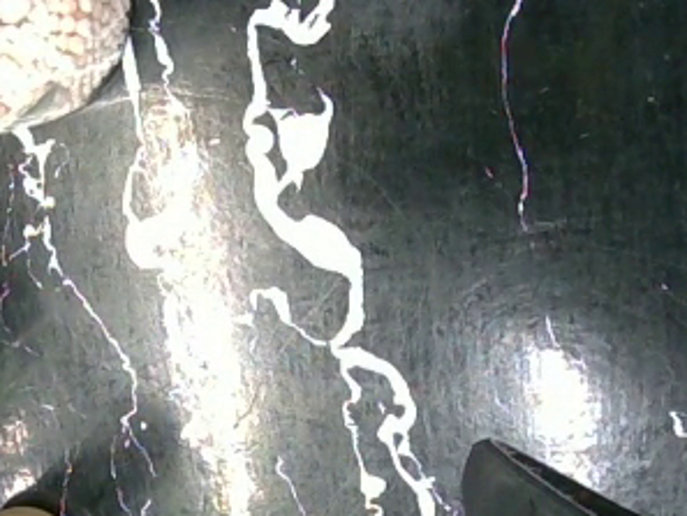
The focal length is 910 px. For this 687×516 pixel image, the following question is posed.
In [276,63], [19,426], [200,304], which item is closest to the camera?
[276,63]

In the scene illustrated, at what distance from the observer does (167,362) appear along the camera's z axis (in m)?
0.26

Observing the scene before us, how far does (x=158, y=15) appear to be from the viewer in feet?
0.76

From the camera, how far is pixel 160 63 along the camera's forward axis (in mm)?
234

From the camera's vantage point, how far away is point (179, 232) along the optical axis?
0.24 meters

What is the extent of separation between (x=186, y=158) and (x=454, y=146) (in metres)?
0.07

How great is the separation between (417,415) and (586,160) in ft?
0.25

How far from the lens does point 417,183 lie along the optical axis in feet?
0.76

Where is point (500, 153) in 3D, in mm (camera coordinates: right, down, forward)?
(36, -24, 225)

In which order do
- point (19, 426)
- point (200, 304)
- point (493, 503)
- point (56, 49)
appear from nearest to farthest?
1. point (493, 503)
2. point (56, 49)
3. point (200, 304)
4. point (19, 426)

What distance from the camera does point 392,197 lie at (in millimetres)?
232

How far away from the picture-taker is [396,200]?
0.763ft

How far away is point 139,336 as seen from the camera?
25.5cm

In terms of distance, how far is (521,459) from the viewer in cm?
13.2

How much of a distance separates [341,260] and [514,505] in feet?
0.39

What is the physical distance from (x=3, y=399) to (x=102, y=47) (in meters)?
0.12

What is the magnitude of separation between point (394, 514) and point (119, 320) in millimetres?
96

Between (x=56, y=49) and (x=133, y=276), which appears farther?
(x=133, y=276)

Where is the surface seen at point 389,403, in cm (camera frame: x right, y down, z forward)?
(1.2, 4.0, 24.7)

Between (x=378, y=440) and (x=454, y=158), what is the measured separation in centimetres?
7.9

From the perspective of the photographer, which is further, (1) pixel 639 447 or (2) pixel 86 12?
(1) pixel 639 447

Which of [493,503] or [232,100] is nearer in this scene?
[493,503]

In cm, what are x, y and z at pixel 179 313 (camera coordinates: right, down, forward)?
(-4.6, 1.6, 25.1)
